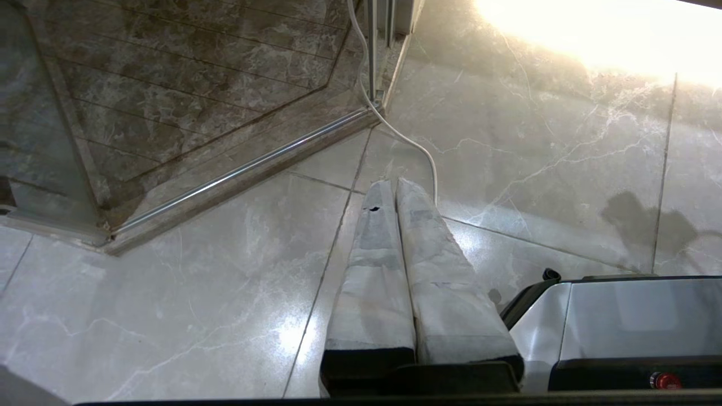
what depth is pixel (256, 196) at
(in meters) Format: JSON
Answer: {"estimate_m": 0.718}
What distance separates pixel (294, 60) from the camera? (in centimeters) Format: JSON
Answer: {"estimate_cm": 77.3}
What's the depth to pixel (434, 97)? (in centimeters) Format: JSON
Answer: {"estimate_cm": 75.9}
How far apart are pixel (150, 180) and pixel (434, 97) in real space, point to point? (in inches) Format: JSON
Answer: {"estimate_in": 23.1}
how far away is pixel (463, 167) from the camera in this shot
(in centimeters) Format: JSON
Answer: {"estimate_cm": 72.1}
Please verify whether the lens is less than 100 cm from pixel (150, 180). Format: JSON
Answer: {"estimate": true}
